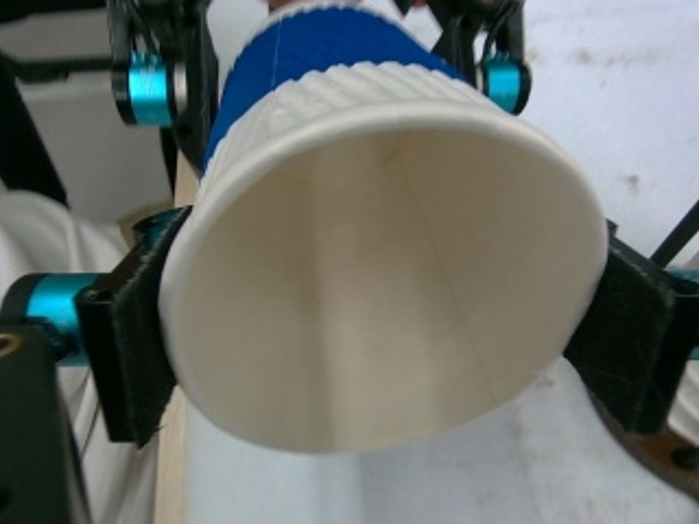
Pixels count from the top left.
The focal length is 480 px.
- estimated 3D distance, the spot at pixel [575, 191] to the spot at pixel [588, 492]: 6.5 inches
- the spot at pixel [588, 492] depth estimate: 7.6 inches
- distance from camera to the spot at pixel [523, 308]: 3.9 inches
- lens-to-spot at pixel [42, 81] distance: 55.6 inches
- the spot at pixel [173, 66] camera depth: 4.6 inches
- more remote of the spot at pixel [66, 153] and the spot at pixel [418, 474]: The spot at pixel [66, 153]
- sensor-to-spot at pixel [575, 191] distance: 3.2 inches
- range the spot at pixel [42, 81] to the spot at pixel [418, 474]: 66.3 inches
